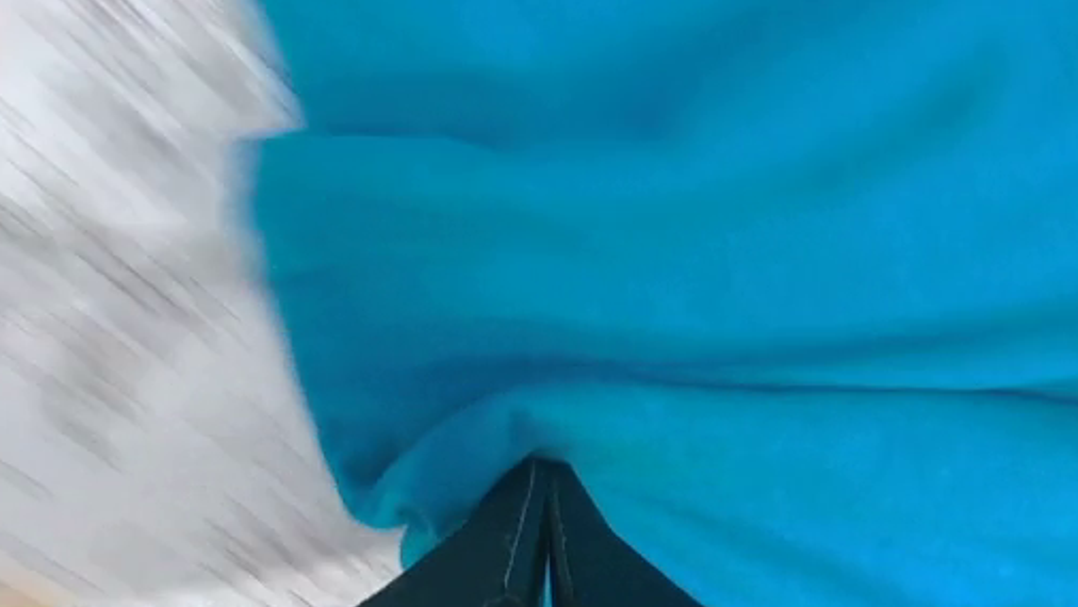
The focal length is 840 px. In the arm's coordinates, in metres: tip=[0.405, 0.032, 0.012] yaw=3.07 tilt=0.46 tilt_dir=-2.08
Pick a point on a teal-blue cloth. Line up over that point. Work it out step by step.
Teal-blue cloth: pixel (793, 194)
Where the gripper would land: (540, 475)
Gap right in the image ≈ 0.041 m
Gap up in the image ≈ 0.050 m
Image right, in the arm's axes = (cos(yaw), sin(yaw)) = (cos(3.07), sin(3.07)) = (-0.997, 0.072)
Image up, in the arm's axes = (-sin(yaw), cos(yaw)) = (-0.072, -0.997)
Move = gap right × image right + gap up × image up = 0.041 × (-0.997, 0.072) + 0.050 × (-0.072, -0.997) = (-0.044, -0.047) m
Target = tip + move = (0.405, 0.032) + (-0.044, -0.047) = (0.361, -0.015) m
Length of the move = √((-0.044)² + (-0.047)²) = 0.064 m
Lined up before moving (within 0.02 m)? 0.064 ≥ 0.02, so no
